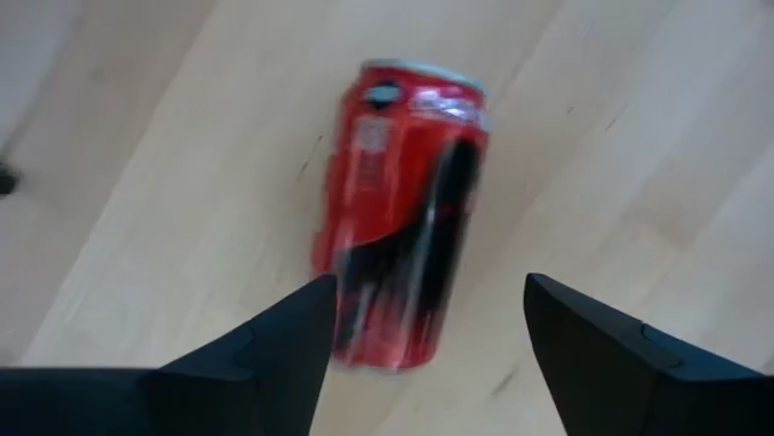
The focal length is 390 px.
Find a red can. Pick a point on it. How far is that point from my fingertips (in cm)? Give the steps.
Where the fingertips would meet: at (426, 290), depth ≈ 11.0 cm
Red can: at (404, 164), depth ≈ 13.7 cm
Forward = object depth - fingertip depth = 13.7 - 11.0 = 2.7 cm
Right of the fingertips ≈ -0.5 cm
Down from the fingertips ≈ -3.9 cm
Distance = √(forward² + right² + down²) = √(2.7² + (-0.5)² + (-3.9)²) = 4.8 cm
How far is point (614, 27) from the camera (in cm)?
19.5
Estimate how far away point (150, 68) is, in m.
0.184
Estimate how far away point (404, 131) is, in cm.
13.5
